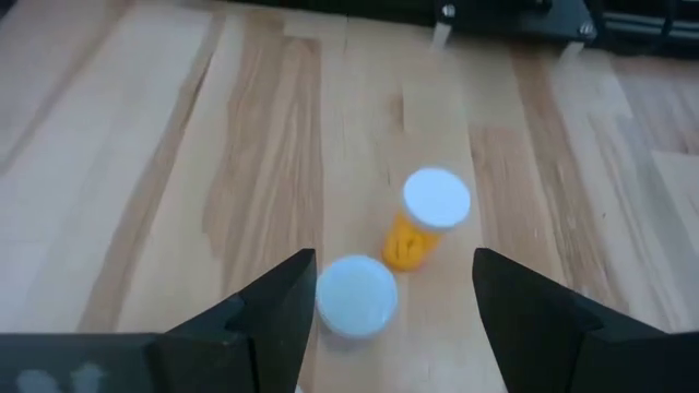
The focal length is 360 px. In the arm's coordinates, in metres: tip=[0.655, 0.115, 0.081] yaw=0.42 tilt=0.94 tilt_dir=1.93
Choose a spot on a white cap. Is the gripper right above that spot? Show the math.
White cap: at (357, 289)
Spot straight below the gripper: (379, 271)
Gap right in the image ≈ -0.007 m
Gap up in the image ≈ -0.007 m
Image right, in the arm's axes = (cos(yaw), sin(yaw)) = (cos(0.42), sin(0.42)) = (0.913, 0.408)
Image up, in the arm's axes = (-sin(yaw), cos(yaw)) = (-0.408, 0.913)
Move = gap right * image right + gap up * image up = -0.007 * (0.913, 0.408) + (-0.007) * (-0.408, 0.913) = (-0.004, -0.009) m
New position = tip + move = (0.655, 0.115) + (-0.004, -0.009) = (0.651, 0.106) m
Distance to move = sqrt((-0.004)^2 + (-0.009)^2) = 0.010 m
Lined up (within 0.02 m)? 0.010 < 0.02, so yes
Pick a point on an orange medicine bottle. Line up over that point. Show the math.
Orange medicine bottle: at (435, 191)
Spot straight below the gripper: (379, 271)
Gap right in the image ≈ 0.023 m
Gap up in the image ≈ 0.032 m
Image right, in the arm's axes = (cos(yaw), sin(yaw)) = (cos(0.42), sin(0.42)) = (0.913, 0.408)
Image up, in the arm's axes = (-sin(yaw), cos(yaw)) = (-0.408, 0.913)
Move = gap right * image right + gap up * image up = 0.023 * (0.913, 0.408) + 0.032 * (-0.408, 0.913) = (0.008, 0.039) m
New position = tip + move = (0.655, 0.115) + (0.008, 0.039) = (0.663, 0.154) m
Distance to move = sqrt(0.008^2 + 0.039^2) = 0.040 m
Lined up to begin with (within 0.02 m)? 0.040 >= 0.02, so no
